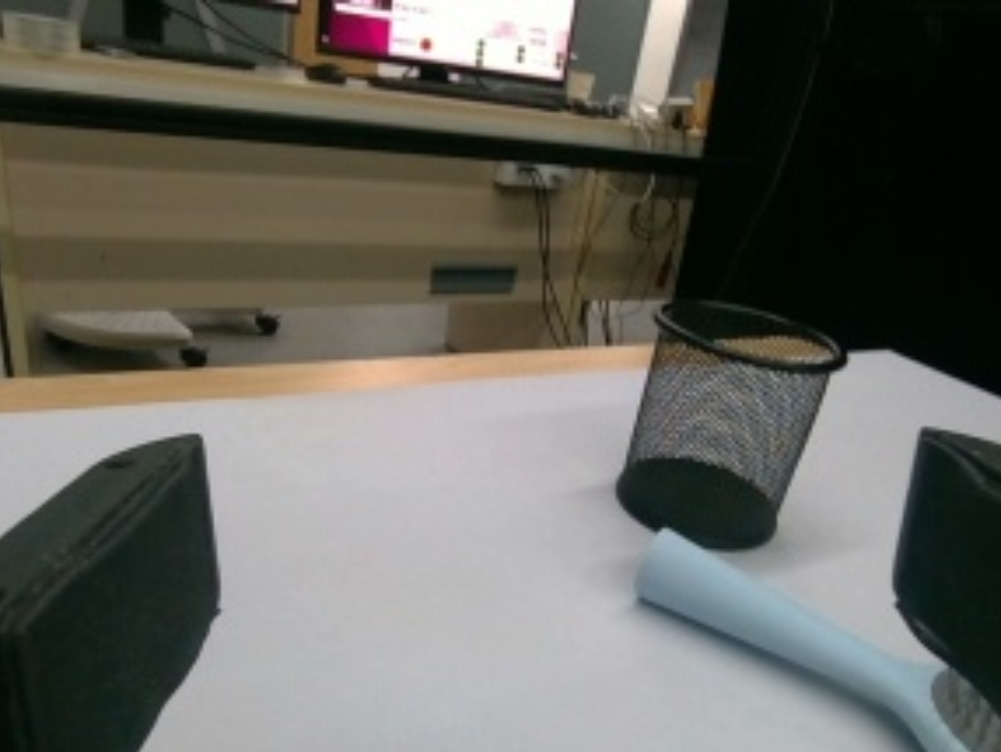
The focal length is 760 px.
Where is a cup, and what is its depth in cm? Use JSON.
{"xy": [740, 372], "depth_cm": 32.7}
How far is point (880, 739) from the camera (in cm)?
26.4
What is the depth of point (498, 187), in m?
1.573
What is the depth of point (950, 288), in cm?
107.9
